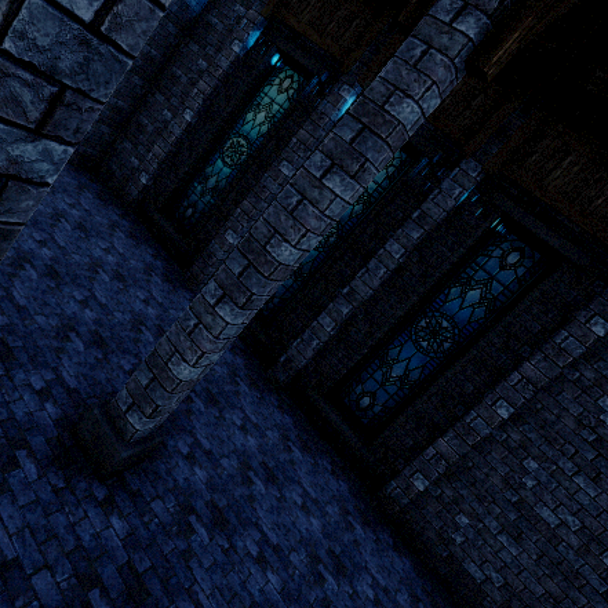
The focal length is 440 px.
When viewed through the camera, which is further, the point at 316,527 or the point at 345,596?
the point at 316,527

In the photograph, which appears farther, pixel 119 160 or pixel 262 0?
pixel 119 160

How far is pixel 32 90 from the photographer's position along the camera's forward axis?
51.3 inches

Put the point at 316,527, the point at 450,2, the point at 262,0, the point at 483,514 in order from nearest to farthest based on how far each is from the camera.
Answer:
the point at 450,2 → the point at 316,527 → the point at 483,514 → the point at 262,0

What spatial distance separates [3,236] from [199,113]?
31.6ft

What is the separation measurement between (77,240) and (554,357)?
864 cm

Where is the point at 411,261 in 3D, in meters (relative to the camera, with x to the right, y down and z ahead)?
(1.99, -0.86, 8.62)

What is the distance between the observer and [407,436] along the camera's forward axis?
875 centimetres

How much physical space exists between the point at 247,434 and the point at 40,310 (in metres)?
3.79

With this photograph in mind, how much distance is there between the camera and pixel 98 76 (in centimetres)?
143

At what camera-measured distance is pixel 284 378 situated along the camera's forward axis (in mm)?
9307

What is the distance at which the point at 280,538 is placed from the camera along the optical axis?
6.35m

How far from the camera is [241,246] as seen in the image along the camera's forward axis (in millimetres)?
4266

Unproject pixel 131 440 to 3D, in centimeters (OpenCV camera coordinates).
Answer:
(-192, 148, 486)

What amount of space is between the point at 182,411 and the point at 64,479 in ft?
7.43

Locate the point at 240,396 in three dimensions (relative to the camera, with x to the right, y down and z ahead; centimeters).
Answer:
(-121, 165, 825)

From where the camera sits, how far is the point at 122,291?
26.1 feet

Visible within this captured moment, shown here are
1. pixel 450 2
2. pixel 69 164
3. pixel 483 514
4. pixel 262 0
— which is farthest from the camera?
pixel 69 164

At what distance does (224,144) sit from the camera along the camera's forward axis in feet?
33.8

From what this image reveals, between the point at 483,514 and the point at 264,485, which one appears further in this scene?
the point at 483,514

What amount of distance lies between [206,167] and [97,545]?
839 centimetres

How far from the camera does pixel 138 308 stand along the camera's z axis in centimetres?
794

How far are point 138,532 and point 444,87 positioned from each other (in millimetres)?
5327
